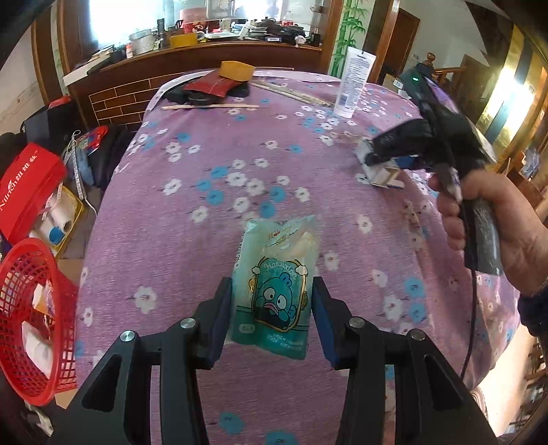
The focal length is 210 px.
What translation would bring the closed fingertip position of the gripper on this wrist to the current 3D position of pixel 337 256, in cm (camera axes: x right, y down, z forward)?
(6.6, -0.6, 7.3)

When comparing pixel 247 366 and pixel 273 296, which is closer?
pixel 273 296

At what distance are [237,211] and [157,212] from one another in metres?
0.091

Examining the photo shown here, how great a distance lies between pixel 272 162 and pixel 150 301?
220mm

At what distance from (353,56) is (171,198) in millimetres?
403

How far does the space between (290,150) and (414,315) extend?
26.6cm

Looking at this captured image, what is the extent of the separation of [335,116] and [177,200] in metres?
0.350

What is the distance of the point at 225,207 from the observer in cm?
22.3

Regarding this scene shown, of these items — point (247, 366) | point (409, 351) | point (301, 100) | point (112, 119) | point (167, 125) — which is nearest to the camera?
point (409, 351)

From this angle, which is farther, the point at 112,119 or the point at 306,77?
the point at 112,119

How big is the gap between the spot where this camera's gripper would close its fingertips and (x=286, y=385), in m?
0.092

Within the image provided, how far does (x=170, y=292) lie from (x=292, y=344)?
12.3cm

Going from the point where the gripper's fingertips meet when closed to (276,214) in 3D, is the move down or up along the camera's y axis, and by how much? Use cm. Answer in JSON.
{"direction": "up", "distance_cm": 4.9}

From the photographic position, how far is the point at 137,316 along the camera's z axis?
5.77 inches

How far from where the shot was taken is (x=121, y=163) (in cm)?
24.5

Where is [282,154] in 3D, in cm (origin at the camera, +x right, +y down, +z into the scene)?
(1.3, -10.2, 28.2)

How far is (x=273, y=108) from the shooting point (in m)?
0.366

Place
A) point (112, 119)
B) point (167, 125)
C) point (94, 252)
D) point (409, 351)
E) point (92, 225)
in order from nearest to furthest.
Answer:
1. point (409, 351)
2. point (94, 252)
3. point (167, 125)
4. point (92, 225)
5. point (112, 119)

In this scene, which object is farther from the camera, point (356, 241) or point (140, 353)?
point (356, 241)

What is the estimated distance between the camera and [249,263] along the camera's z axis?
4.50 inches

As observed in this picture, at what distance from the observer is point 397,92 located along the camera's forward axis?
2.401 m

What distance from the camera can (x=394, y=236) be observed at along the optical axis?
225 mm

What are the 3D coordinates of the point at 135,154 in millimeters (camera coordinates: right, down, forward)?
(-205, -110, 253)

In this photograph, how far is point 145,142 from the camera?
0.269m

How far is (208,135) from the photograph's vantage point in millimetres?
296

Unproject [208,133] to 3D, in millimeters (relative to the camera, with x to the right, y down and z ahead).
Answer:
(-102, -149, 298)

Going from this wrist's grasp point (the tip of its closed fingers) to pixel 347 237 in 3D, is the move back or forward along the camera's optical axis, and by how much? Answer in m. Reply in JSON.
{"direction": "forward", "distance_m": 0.087}
